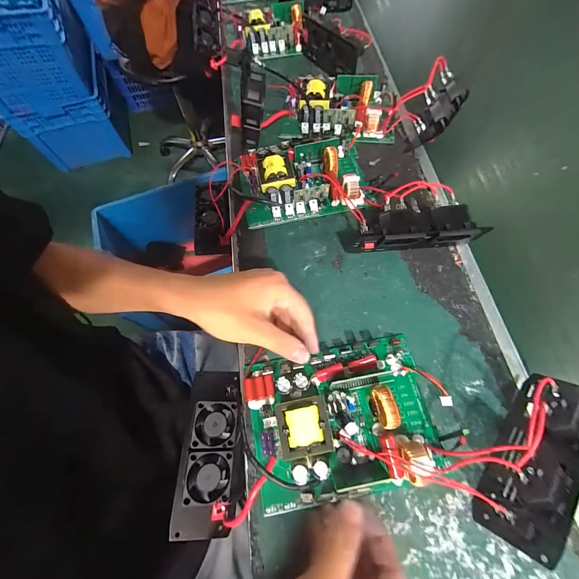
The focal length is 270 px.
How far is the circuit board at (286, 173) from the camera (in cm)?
36.6
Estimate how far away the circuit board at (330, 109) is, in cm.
41.2
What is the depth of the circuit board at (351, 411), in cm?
25.1
